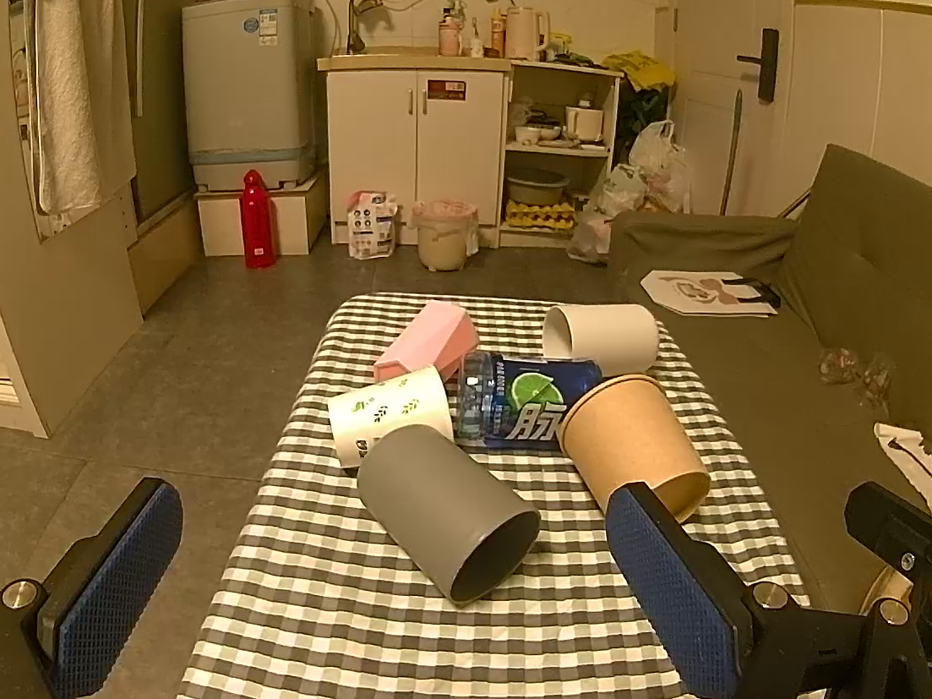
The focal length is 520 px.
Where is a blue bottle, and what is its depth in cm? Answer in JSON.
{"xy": [512, 405], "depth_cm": 37.0}
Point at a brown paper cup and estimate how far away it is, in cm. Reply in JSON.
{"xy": [624, 435], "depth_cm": 30.7}
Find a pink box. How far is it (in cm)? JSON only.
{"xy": [442, 335], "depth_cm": 44.9}
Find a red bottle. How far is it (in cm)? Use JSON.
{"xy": [258, 237], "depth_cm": 197.8}
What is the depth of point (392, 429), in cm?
32.5
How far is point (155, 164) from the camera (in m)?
1.707
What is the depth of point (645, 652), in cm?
23.5
